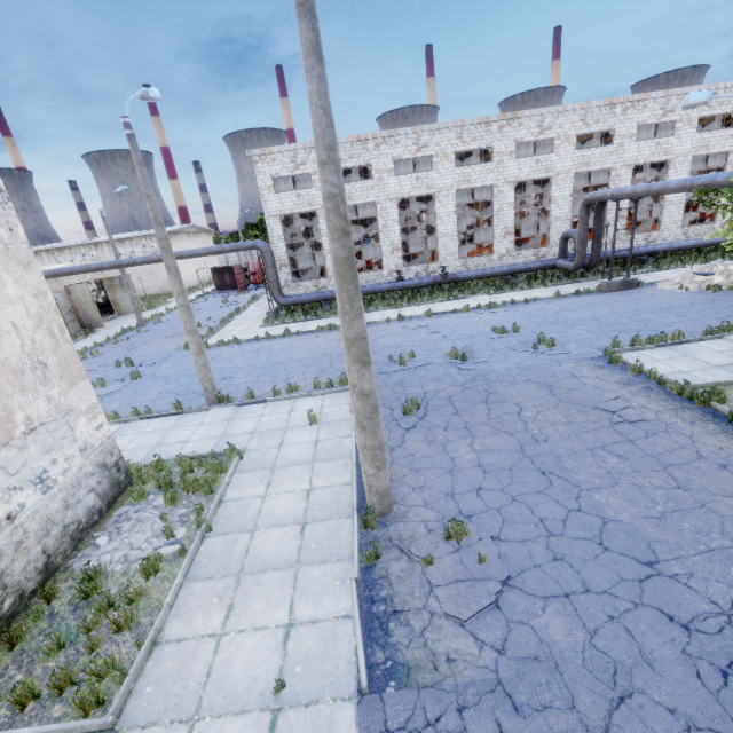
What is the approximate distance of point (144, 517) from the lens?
7.68 meters

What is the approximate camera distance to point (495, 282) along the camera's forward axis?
26.6 meters

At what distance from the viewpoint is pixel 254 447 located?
1020 centimetres

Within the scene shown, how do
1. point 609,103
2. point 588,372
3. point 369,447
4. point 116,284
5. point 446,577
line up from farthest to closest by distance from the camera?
point 116,284, point 609,103, point 588,372, point 369,447, point 446,577

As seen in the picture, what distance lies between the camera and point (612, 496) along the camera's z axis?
685 centimetres

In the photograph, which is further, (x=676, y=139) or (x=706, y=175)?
(x=676, y=139)

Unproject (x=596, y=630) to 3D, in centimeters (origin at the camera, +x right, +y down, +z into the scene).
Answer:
(300, 345, 479)

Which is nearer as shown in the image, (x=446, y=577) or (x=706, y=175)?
(x=446, y=577)

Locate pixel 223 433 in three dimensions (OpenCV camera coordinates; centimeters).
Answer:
(-435, 204, 1118)

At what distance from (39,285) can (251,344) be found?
13.1m

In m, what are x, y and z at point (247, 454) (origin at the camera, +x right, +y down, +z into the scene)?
(-3.20, 2.37, 9.91)

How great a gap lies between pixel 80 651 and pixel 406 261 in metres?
32.3

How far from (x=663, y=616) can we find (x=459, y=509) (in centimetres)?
313

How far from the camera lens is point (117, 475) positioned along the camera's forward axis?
889 cm

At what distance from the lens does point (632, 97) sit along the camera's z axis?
26.0m

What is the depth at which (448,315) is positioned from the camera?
2066 cm

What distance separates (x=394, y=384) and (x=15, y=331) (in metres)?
9.75

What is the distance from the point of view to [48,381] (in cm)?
736

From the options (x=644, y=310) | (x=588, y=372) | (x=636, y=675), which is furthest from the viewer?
(x=644, y=310)

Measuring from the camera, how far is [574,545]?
5.99m

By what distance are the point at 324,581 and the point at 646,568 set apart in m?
4.92

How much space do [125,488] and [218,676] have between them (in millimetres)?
5936

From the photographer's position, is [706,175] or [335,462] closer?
[335,462]
